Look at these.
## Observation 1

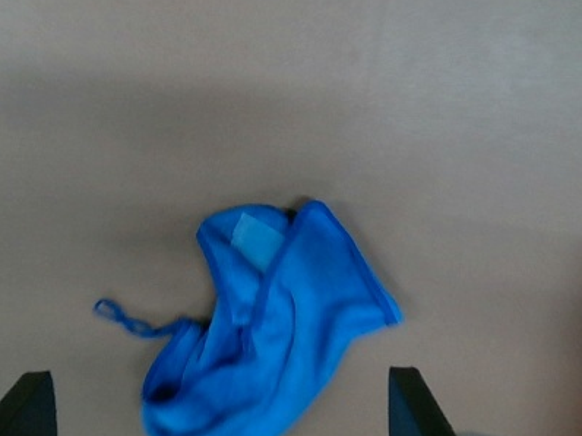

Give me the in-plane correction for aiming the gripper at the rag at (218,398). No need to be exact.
13 millimeters to the left, then 100 millimeters down
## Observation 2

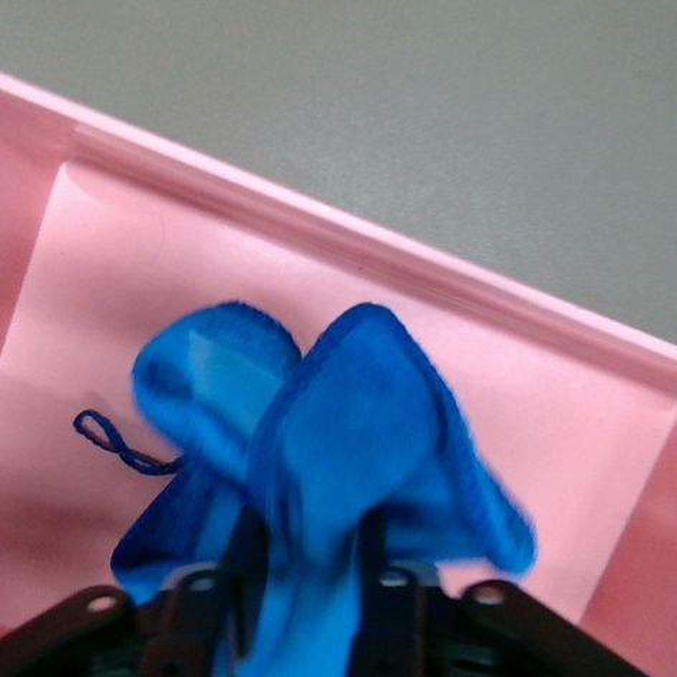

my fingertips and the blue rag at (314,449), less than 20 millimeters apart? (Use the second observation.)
nope
